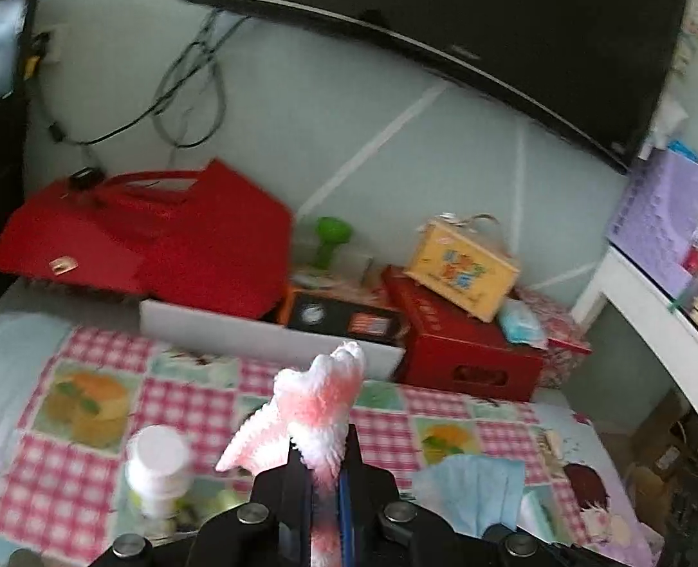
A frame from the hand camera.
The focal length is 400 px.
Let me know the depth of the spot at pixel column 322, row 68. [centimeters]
Roughly 66.3 cm.
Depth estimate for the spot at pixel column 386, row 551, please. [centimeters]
The spot at pixel column 386, row 551 sits about 6.7 cm away.
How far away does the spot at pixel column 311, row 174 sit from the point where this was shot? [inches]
Its depth is about 30.4 in.
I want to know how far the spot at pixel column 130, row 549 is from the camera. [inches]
That's 2.2 in.
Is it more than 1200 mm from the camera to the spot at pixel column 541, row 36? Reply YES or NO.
NO
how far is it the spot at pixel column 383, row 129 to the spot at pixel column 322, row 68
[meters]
0.168 m or so.
